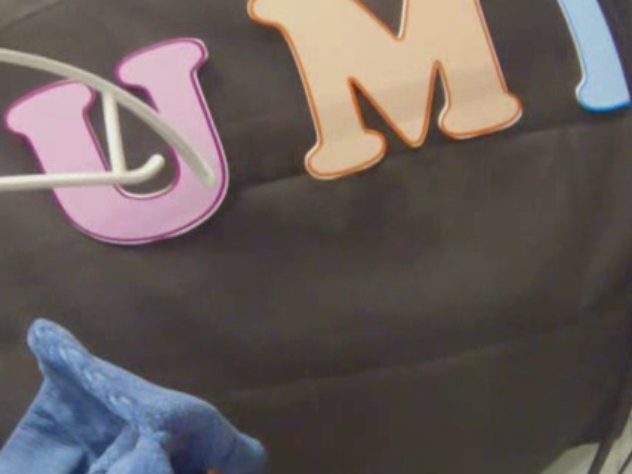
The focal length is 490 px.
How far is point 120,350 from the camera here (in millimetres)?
660

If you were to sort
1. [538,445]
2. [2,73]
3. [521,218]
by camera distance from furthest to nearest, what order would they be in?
[538,445]
[521,218]
[2,73]

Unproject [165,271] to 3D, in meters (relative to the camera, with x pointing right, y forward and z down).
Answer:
(-0.214, 0.647, 0.055)

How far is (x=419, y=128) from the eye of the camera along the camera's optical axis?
63.8 cm

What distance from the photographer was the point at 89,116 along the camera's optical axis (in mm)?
580

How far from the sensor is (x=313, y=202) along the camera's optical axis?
65.2 cm

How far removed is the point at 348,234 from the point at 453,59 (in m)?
0.328

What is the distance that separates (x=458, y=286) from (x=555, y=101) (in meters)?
0.376

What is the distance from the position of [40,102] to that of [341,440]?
0.783 metres

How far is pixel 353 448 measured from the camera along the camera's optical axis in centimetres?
77.1

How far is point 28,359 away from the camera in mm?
626

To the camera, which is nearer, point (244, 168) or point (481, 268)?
point (244, 168)

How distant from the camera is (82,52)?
1.783ft

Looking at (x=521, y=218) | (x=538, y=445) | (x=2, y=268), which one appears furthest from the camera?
(x=538, y=445)

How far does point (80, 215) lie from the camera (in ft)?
2.010

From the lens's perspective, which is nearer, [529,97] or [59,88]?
[59,88]

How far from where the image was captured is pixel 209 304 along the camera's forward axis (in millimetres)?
667

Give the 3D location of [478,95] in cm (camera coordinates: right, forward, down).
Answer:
(24.9, 63.9, -23.1)

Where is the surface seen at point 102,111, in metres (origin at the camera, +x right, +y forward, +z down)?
(-0.279, 0.581, -0.202)

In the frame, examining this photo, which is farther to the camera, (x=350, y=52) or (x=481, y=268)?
(x=481, y=268)

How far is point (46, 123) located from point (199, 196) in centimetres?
25.0

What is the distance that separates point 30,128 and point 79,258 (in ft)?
0.760

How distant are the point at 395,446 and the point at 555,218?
527mm
